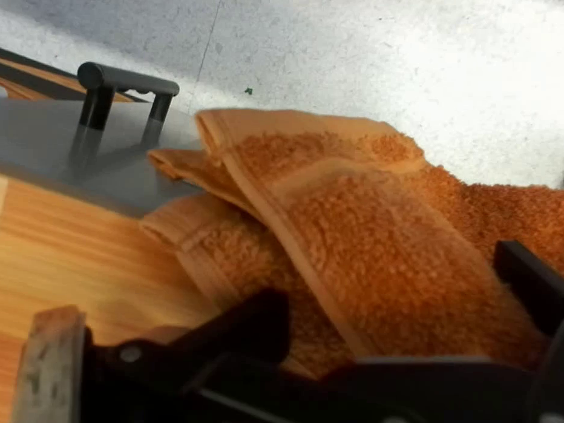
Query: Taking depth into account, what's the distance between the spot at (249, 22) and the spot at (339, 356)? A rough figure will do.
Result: 63 cm
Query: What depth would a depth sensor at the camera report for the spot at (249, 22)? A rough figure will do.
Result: 66 cm
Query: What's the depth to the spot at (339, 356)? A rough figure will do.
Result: 13 cm
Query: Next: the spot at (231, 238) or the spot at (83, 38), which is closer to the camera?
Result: the spot at (231, 238)
